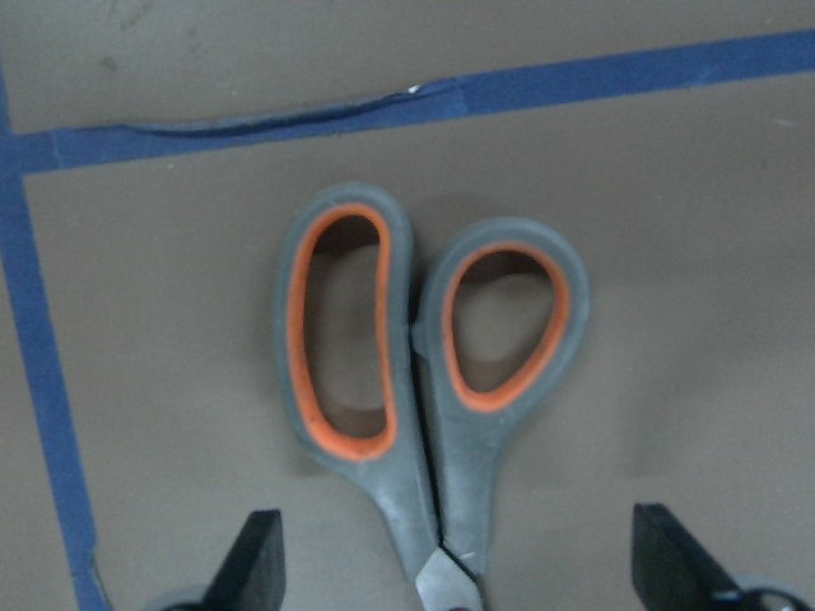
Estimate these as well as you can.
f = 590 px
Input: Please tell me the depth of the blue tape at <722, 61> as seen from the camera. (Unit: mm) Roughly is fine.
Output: 145
